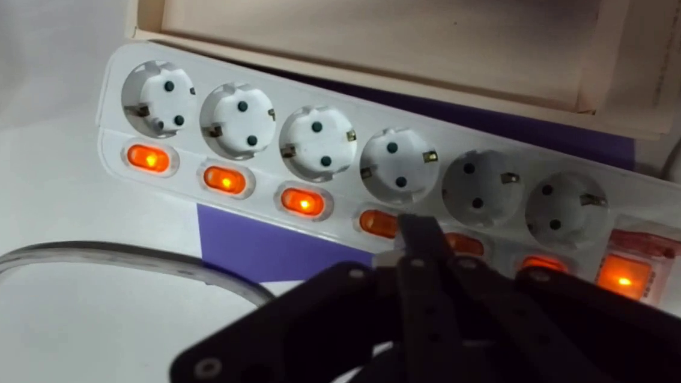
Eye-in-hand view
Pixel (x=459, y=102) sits 230 millimeters from the camera.
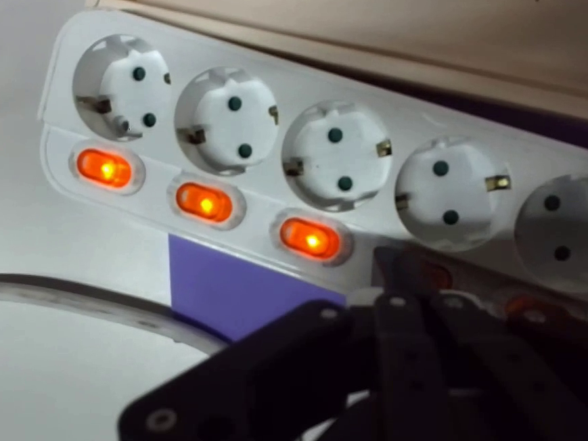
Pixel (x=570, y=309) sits 162 millimeters from the camera.
